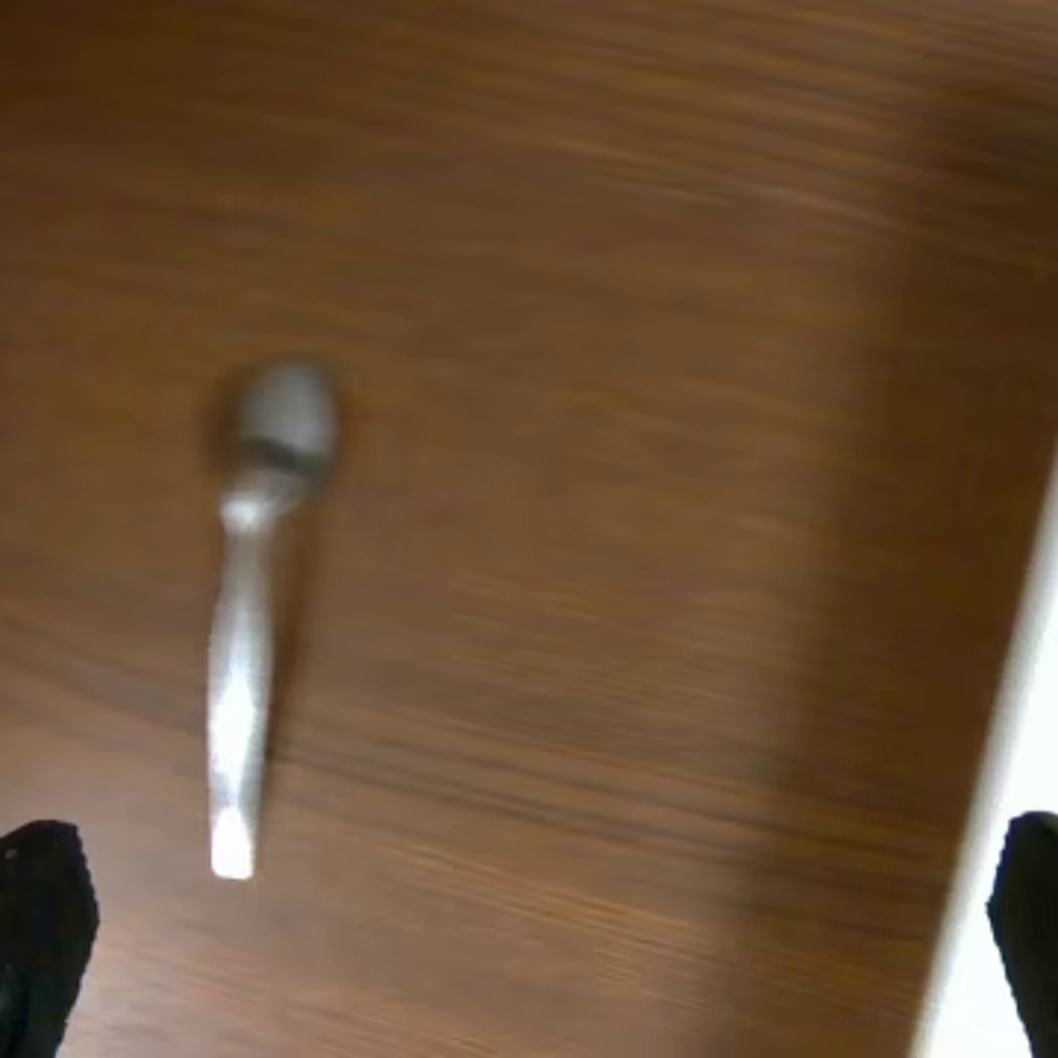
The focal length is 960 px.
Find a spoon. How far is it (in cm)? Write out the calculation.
Location: (289, 407)
Edges: (212, 814), (299, 361)
Size in the image = √((299 - 212)² + (814 - 361)²) = 461 px
True size ≈ 12.4 cm
Depth = focal length × true size / size in the image = 960 × 12.4 / 461 = 25.8 cm
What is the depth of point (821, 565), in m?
0.23
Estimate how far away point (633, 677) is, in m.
0.24
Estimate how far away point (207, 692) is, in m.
0.26
